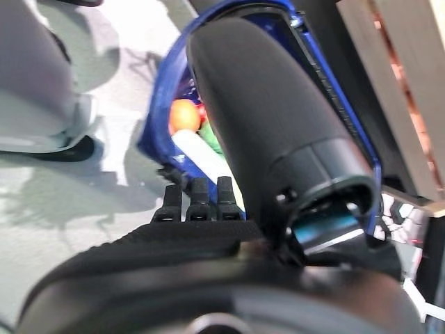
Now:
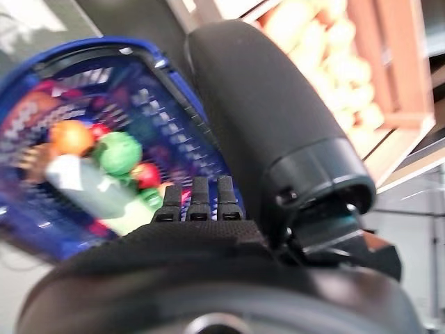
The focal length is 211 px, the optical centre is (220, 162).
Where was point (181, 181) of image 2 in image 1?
hidden
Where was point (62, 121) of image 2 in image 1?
[177, 99]
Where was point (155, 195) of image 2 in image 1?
hidden
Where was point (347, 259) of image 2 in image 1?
on the gripper
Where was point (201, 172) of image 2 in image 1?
hidden
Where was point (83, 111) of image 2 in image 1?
[194, 90]
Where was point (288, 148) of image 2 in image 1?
on the gripper
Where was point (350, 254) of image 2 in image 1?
on the gripper
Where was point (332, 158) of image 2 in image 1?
on the gripper
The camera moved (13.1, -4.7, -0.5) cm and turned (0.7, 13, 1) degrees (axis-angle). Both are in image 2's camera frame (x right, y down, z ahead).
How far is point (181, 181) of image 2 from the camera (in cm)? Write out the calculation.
Same point in image 1: hidden, so can't triangulate
Estimated depth ≈ 59.6 cm
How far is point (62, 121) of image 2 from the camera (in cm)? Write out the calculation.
Same point in image 1: (177, 99)
Lens distortion: small
With the camera's turn undone = (177, 99) rotated by (-0.7, -13, -1) degrees = (123, 98)
Disparity in x = 123 - 62 = 61 px
Pixels from centre = 123 - 220 = -97 px
Depth = (focal length · move right - pixels from centre · move ahead) / disparity = (211 · 13.1 - (-97) · (-0.5)) / 61 = (2764.1 - 48.5) / 61 = 2715.6 / 61 = 44.5 cm
